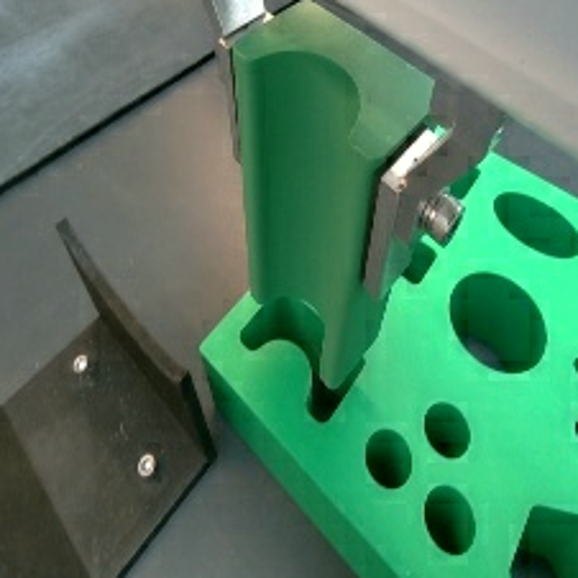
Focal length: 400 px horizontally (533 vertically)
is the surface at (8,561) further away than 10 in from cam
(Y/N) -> N
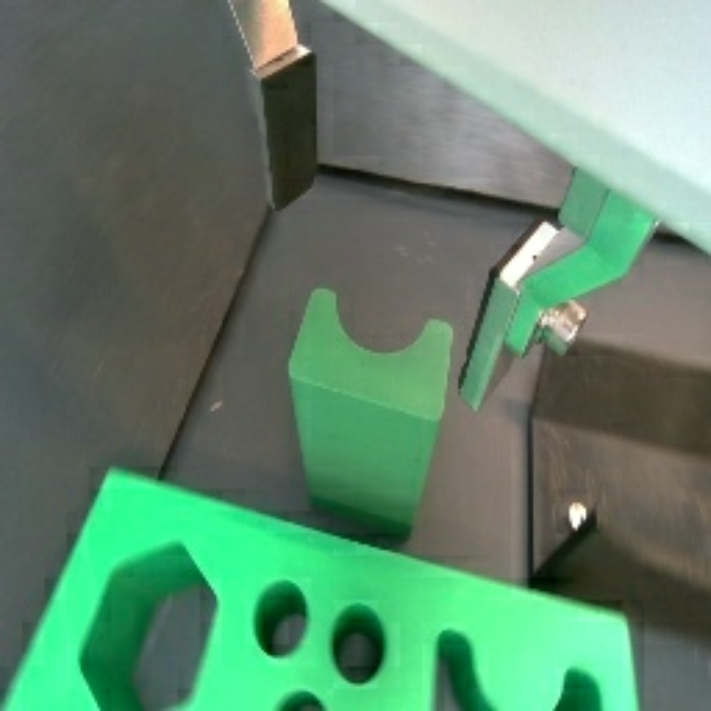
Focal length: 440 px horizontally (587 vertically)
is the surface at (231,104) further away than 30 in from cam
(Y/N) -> N
